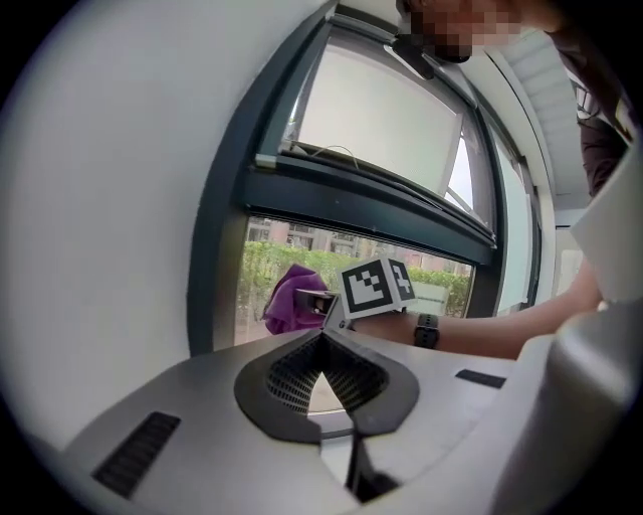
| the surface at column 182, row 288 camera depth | 15.4 centimeters. |
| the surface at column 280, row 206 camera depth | 23.1 centimeters. |
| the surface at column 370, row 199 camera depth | 26.3 centimeters. |
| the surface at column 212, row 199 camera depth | 16.8 centimeters. |
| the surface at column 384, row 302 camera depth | 14.6 centimeters. |
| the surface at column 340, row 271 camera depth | 17.9 centimeters. |
